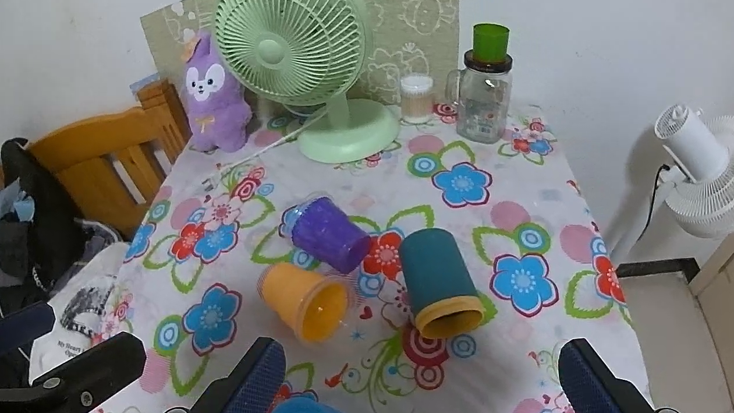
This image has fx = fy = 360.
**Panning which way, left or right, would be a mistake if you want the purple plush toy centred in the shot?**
right

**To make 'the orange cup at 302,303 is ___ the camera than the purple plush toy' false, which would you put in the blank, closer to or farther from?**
farther from

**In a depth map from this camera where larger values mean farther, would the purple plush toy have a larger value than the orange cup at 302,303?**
yes

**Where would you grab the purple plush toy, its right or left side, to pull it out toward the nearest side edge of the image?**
left

